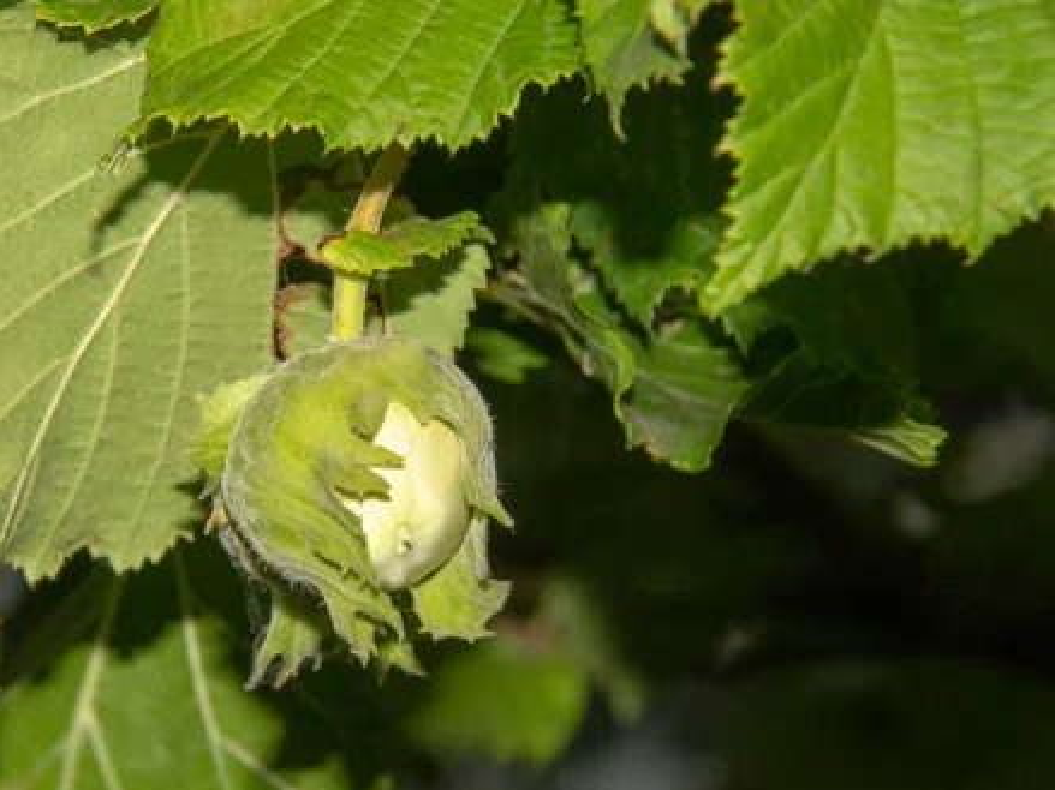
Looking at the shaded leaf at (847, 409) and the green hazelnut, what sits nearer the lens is the green hazelnut.
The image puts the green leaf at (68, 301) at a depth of 27 cm.
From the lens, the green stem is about 25 cm away.
